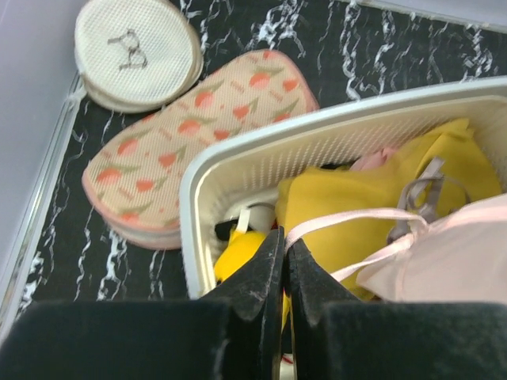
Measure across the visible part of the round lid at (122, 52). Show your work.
Real span: about 15.9 cm
Opposite edges: (76, 52), (200, 52)
Apparent span = 200 - 76 = 124 px
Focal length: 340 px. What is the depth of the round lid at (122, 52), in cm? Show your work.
Depth = focal length * real span / apparent span = 340 * 15.9 / 124 = 43.6 cm
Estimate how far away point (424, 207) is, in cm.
34.9
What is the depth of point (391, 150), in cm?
42.8
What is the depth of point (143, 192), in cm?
43.9
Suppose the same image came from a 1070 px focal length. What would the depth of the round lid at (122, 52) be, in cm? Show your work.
Depth = focal length * real span / apparent span = 1070 * 15.9 / 124 = 137.2 cm
